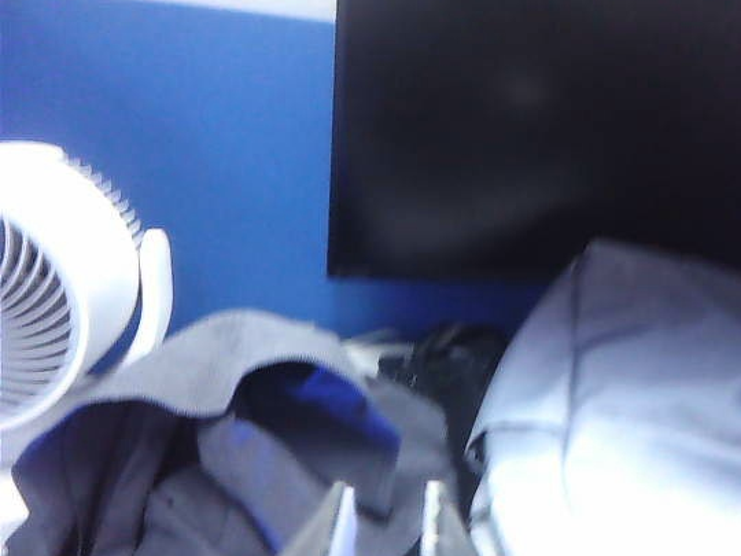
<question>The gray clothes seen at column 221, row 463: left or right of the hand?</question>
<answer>left</answer>
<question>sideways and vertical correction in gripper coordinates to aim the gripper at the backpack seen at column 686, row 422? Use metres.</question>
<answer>right 0.149 metres / down 0.197 metres</answer>
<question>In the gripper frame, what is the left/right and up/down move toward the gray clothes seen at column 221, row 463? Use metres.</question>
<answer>left 0.121 metres / down 0.198 metres</answer>
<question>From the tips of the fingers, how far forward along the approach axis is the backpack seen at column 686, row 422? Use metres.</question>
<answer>approximately 0.214 metres</answer>
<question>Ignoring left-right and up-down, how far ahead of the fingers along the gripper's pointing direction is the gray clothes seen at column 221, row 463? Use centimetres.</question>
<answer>approximately 18.1 centimetres</answer>
